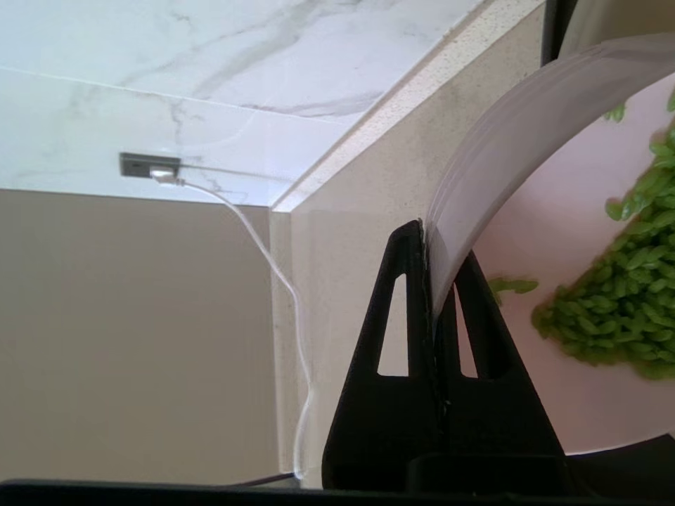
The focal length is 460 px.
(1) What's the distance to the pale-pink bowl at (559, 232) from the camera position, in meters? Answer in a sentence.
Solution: The distance between the lens and the pale-pink bowl at (559, 232) is 0.162m.
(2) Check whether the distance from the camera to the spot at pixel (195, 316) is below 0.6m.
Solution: no
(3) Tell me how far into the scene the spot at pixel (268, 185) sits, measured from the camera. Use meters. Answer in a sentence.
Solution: The image puts the spot at pixel (268, 185) at a depth of 0.862m.
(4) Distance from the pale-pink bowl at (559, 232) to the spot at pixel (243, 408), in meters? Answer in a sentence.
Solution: Measured point to point, the spot at pixel (243, 408) and the pale-pink bowl at (559, 232) are 0.888m apart.
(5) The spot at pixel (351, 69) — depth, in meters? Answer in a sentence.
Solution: From the lens, the spot at pixel (351, 69) is about 0.499m away.
